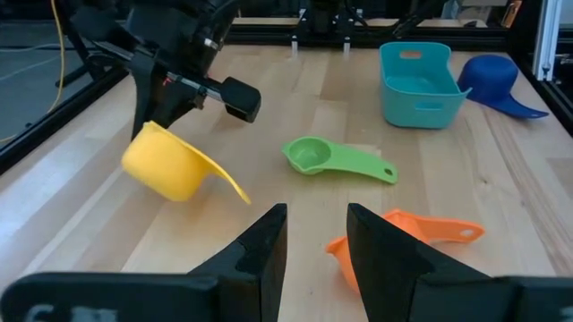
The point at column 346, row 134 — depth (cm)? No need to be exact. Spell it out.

Thirty-nine centimetres.

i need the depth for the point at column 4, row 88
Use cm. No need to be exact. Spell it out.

Two hundred thirty-four centimetres.

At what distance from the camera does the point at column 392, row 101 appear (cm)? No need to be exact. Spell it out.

Thirty-eight centimetres.

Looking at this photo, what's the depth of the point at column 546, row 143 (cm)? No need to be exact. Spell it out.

Thirty-six centimetres.

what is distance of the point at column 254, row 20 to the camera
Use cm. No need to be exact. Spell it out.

Seventy-two centimetres.

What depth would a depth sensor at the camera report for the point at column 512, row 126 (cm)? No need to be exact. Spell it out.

Thirty-nine centimetres.

